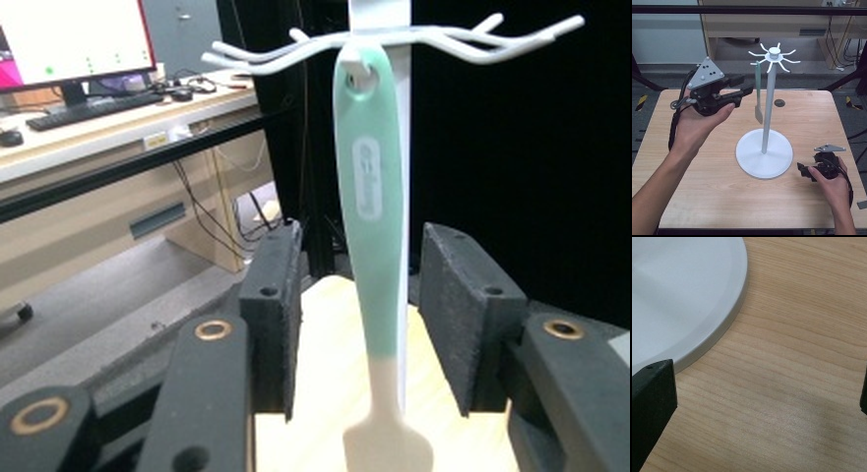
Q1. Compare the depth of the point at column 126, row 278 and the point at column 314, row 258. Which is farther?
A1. the point at column 126, row 278

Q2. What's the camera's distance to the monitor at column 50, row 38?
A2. 1.4m

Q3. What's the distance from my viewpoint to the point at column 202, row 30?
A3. 2.9m

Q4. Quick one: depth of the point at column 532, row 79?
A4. 1.0m

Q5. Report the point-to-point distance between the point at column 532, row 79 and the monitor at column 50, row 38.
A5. 1.5m

